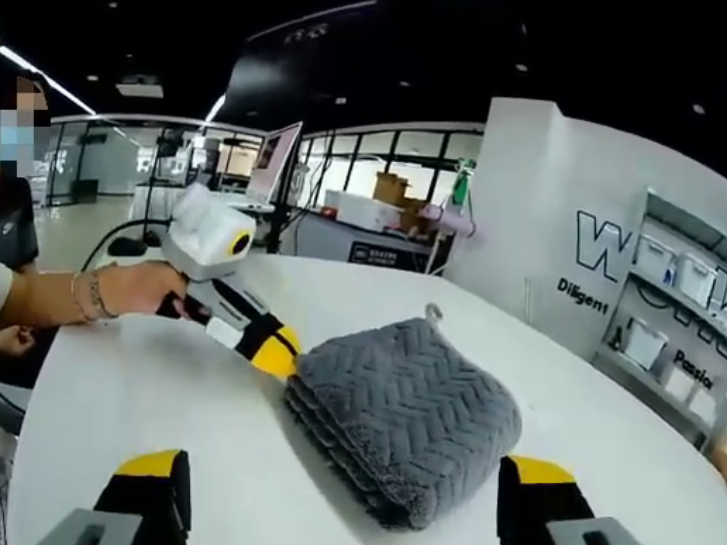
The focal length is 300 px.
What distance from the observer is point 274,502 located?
5.88 inches

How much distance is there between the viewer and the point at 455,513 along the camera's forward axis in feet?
0.57

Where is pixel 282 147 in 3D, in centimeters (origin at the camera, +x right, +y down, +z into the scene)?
(-21.7, -35.6, 75.5)

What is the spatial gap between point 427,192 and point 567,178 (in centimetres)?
199.0

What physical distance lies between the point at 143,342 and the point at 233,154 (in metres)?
5.76

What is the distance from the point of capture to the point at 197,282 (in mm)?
234

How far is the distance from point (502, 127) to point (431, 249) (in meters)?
1.45

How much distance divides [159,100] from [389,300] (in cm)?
594.0

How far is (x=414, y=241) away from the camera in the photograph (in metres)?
2.67

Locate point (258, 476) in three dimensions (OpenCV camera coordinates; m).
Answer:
(-0.075, 0.145, 0.166)

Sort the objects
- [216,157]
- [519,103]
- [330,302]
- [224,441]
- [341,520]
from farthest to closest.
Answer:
[216,157] → [519,103] → [330,302] → [224,441] → [341,520]

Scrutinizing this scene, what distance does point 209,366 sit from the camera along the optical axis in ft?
0.88

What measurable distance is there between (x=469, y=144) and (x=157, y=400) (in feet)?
12.96

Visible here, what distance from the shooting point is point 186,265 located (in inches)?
8.97

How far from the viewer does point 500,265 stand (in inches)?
95.77

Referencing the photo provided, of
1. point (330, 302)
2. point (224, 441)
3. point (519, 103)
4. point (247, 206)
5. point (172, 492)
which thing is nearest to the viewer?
point (172, 492)

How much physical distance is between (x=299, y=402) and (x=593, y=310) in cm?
258.9

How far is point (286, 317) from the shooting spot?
444mm

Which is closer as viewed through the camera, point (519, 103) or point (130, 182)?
point (519, 103)

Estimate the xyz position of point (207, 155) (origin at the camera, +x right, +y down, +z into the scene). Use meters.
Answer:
(-2.996, -2.433, 4.994)

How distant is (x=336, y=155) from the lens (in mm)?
5449

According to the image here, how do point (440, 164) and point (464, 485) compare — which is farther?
point (440, 164)
